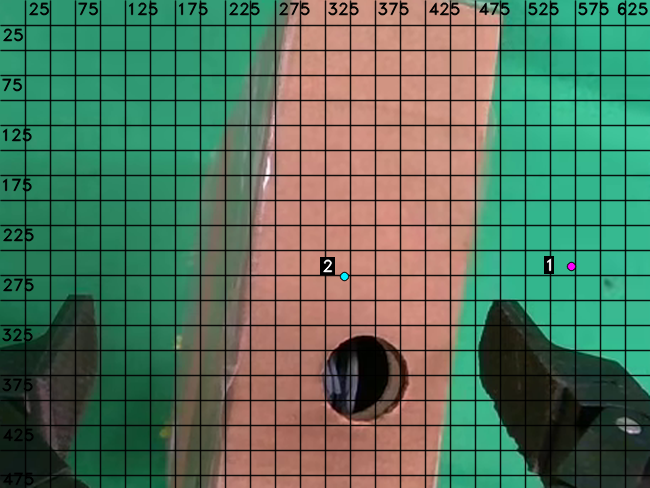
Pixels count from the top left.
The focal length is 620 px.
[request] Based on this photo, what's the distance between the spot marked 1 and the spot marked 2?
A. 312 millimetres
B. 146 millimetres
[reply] A.
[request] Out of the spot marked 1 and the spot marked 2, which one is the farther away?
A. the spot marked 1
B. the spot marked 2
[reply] A.
